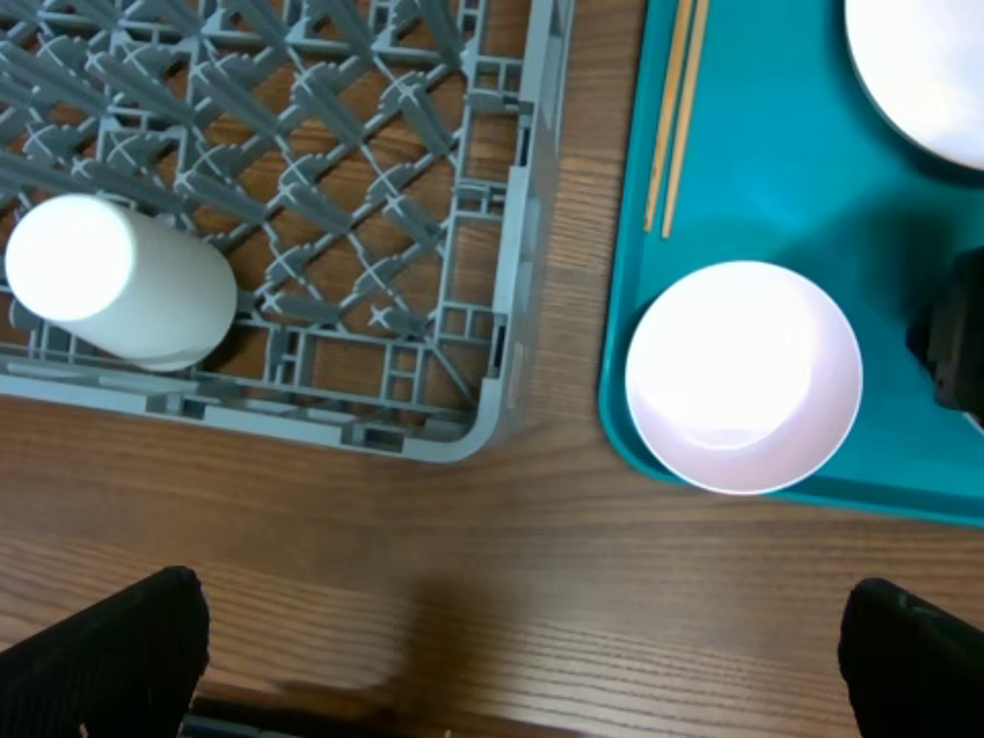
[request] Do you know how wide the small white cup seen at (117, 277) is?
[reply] roughly 2.4 inches
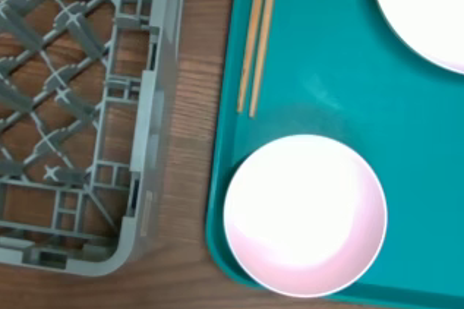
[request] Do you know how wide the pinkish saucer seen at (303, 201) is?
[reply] roughly 4.7 inches
